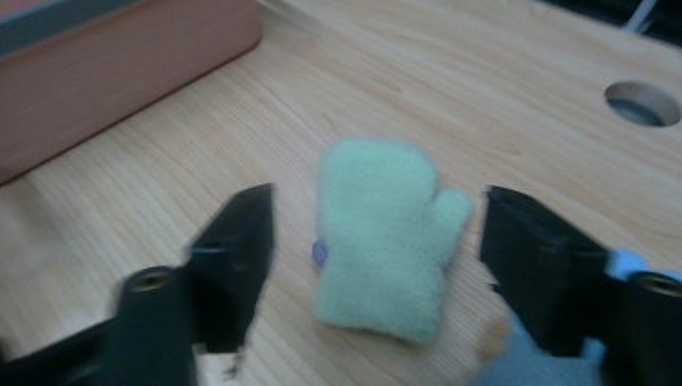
In the real scene, the pale green mitten @ column 382, row 236 and the pink tub @ column 118, row 71 are separated by twenty-one centimetres, point to point.
Looking at the pink tub @ column 118, row 71 and the pale green mitten @ column 382, row 236, the camera sits closer to the pale green mitten.
Out of point column 631, row 220 and point column 583, row 334, closest to the camera is point column 583, row 334.
The straight-line distance between point column 631, row 220 and point column 35, row 94 is thirty-six centimetres.
In camera coordinates, point column 43, row 71 has a depth of twenty-one centimetres.
The z-distance from the camera to point column 590, row 183 is twenty-two centimetres.
The estimated distance from point column 20, row 66 to point column 590, row 183 is thirty-four centimetres.
